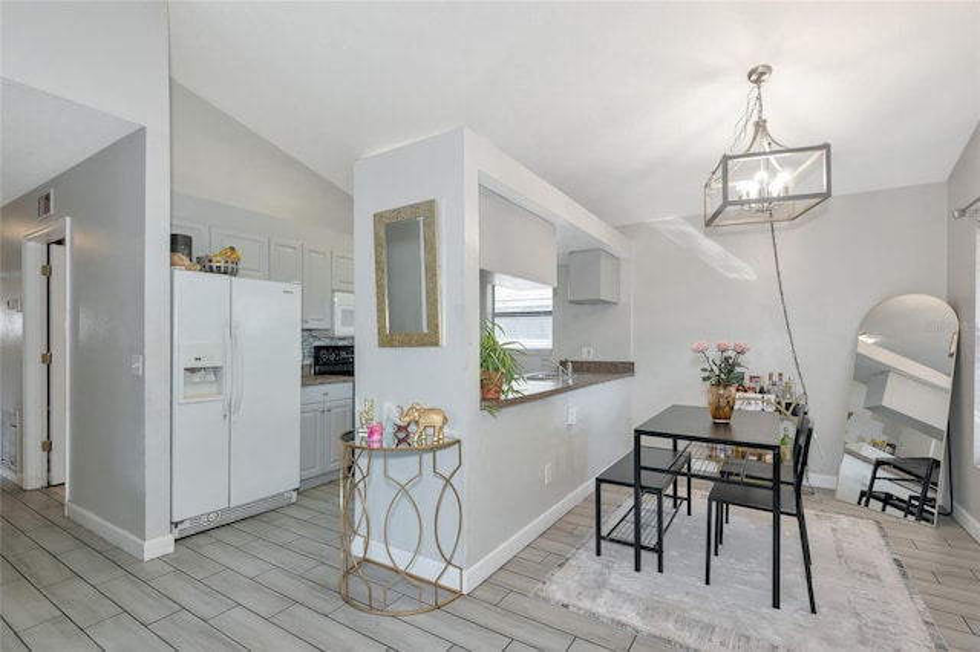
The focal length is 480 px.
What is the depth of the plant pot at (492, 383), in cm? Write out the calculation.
Edge pixels: (491, 371), (491, 400)
True span ≈ 16.1 cm
Span in the image = 400 - 371 = 29 px
Distance = focal length · true span / span in the image = 480 · 16.1 / 29 = 266.5 cm
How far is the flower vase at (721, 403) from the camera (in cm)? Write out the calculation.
Edge pixels: (721, 385), (721, 423)
True span ≈ 22.5 cm
Span in the image = 423 - 385 = 38 px
Distance = focal length · true span / span in the image = 480 · 22.5 / 38 = 284.2 cm
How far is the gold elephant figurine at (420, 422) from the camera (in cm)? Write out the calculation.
Edge pixels: (398, 424), (446, 424)
True span ≈ 23.8 cm
Span in the image = 446 - 398 = 48 px
Distance = focal length · true span / span in the image = 480 · 23.8 / 48 = 238.0 cm
